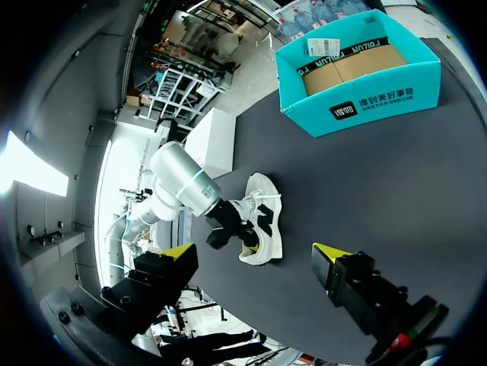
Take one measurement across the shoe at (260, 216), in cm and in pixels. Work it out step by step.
Actual size ≈ 27.4 cm
Edges: (260, 173), (260, 264)
Size in pixels = 264 - 173 = 91 px
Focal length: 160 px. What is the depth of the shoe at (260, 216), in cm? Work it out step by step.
Depth = focal length * actual size / size in pixels = 160 * 27.4 / 91 = 48.2 cm
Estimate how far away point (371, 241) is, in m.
0.271
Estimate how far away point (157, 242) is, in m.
2.116
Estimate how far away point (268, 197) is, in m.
0.468
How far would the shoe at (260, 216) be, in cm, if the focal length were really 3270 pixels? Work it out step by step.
Depth = focal length * actual size / size in pixels = 3270 * 27.4 / 91 = 984.6 cm
